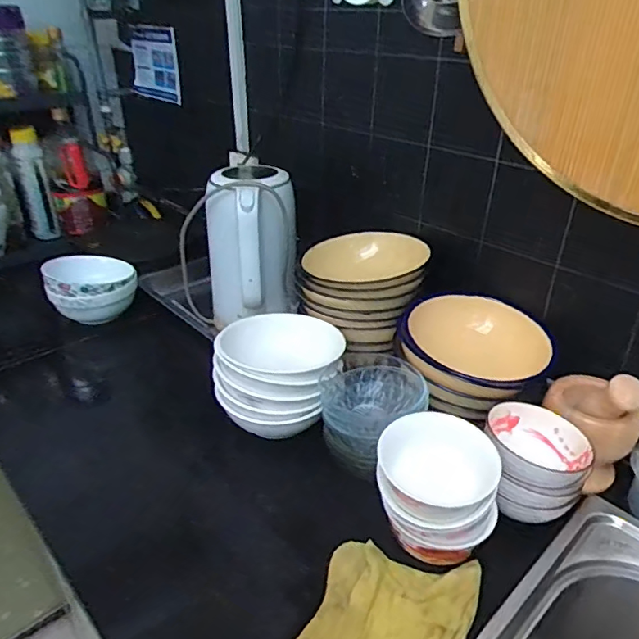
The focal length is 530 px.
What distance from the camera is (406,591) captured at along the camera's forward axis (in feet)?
1.683

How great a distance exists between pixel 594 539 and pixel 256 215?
581 mm

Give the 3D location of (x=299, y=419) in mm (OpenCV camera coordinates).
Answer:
(-25, 124, 653)

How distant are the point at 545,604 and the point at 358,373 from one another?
1.017 feet

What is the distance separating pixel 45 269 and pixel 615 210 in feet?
2.745

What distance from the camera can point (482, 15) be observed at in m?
0.470

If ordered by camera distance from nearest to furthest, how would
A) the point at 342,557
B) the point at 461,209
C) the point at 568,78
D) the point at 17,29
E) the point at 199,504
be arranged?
the point at 568,78
the point at 342,557
the point at 461,209
the point at 17,29
the point at 199,504

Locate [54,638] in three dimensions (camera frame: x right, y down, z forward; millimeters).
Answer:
(-607, 731, 1214)

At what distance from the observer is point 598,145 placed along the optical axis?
1.518 feet

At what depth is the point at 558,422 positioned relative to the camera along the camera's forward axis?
0.603 m

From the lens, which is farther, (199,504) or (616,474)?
(199,504)

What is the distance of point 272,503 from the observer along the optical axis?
147.9 cm

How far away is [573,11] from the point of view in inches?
17.17

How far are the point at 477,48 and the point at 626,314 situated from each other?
0.364m

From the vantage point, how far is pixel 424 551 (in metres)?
0.520

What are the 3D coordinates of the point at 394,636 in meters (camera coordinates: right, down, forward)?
(0.068, 0.287, 0.480)

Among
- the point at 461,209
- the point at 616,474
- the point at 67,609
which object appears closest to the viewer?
the point at 616,474

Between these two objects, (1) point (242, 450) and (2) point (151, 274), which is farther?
(1) point (242, 450)

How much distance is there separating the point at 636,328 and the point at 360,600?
44.3 cm

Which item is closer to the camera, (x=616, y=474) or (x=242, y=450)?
(x=616, y=474)

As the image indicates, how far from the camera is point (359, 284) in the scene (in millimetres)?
748

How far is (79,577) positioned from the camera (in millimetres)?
1250

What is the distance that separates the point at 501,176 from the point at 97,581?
1251 mm
